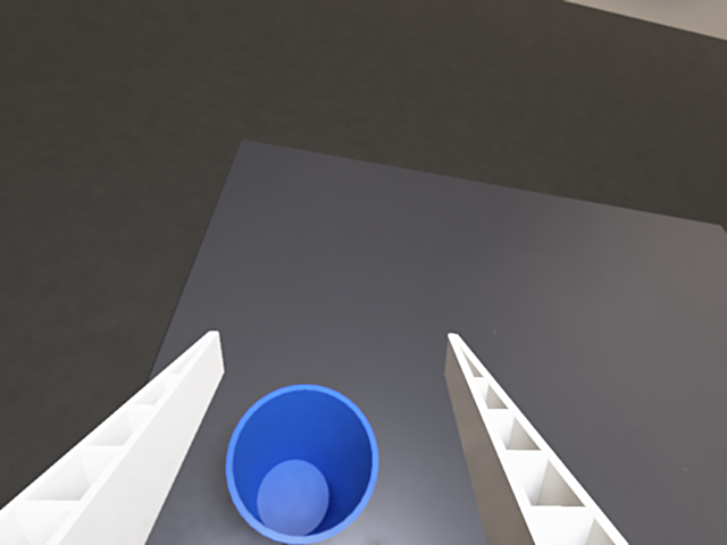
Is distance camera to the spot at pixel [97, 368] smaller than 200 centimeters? Yes.
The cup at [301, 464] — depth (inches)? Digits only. 12.1
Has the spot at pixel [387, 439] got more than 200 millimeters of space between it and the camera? Yes.
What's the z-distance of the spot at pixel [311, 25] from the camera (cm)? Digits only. 242.7
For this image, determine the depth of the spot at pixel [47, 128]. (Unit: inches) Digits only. 57.2
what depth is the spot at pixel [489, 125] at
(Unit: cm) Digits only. 206.6
